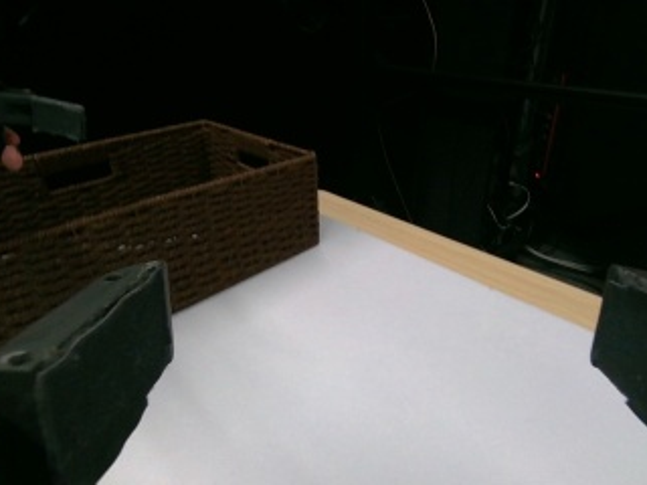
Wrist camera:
Q: Which is nearer to the camera, would you say: point (557,98) or point (534,144)?
A: Point (557,98)
Q: Under 0.7m from the camera, point (567,403)?
A: Yes
Q: Estimate the distance from the camera to point (492,27). (in m)
A: Roughly 1.21m
